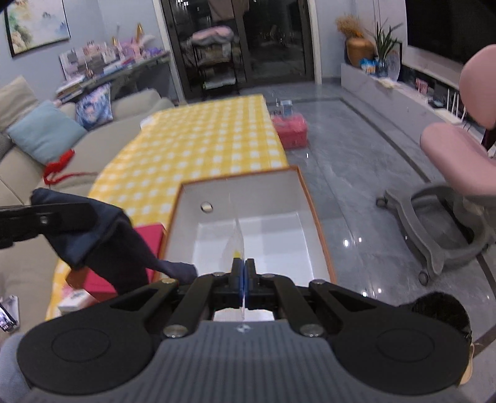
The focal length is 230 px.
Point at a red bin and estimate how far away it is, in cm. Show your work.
Position in the image: (291, 130)
Opposite edges: (288, 115), (292, 149)
Span in the image = sqrt((292 - 288)^2 + (149 - 115)^2) = 34 px
True span: about 20.9 cm
Depth = focal length * true span / span in the image = 230 * 20.9 / 34 = 141.4 cm
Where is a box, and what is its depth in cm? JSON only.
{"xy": [307, 200], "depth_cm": 34.6}
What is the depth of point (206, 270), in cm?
39.8
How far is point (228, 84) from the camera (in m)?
2.357
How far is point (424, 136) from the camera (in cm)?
62.6
